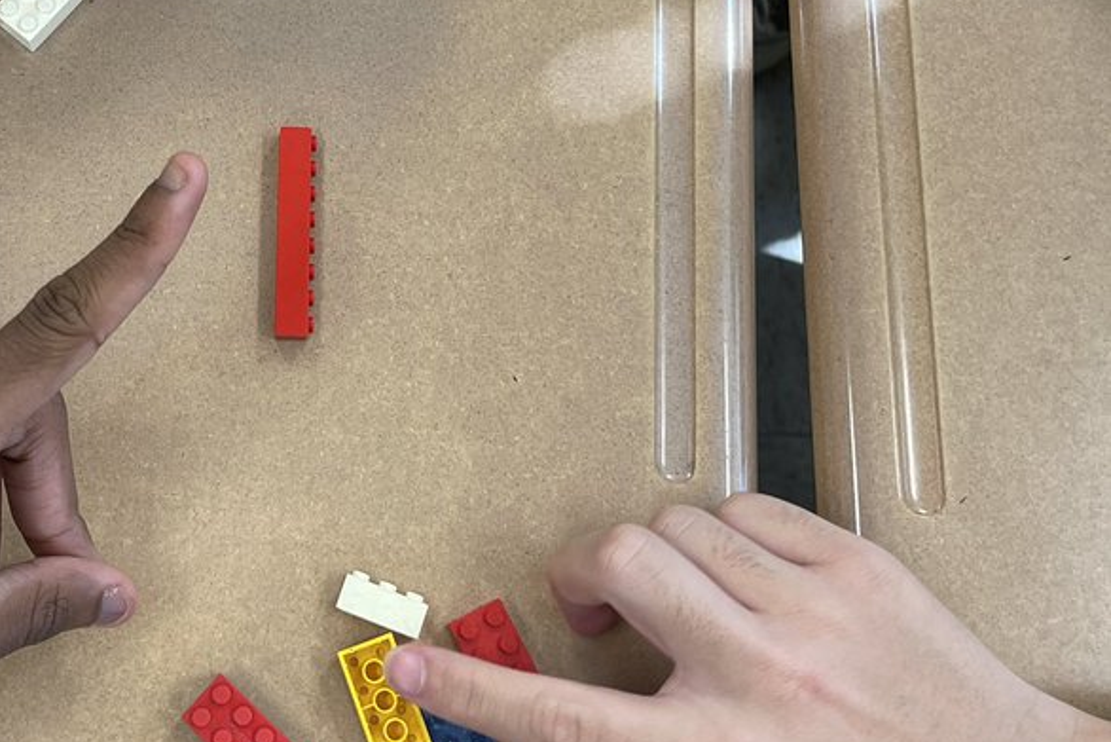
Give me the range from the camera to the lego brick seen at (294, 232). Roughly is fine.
Approximately 679mm.

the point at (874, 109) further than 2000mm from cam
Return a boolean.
False

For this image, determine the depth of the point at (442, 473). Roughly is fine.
664mm.

